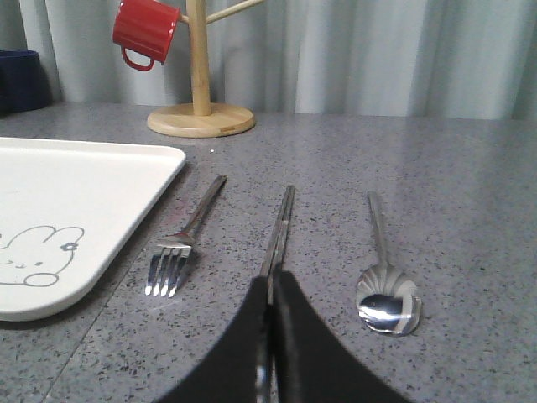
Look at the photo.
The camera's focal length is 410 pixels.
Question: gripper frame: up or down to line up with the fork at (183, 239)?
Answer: Down

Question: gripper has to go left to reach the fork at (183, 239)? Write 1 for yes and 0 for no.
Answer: 1

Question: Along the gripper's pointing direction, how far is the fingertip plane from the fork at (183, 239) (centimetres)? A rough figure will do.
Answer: Approx. 17 cm

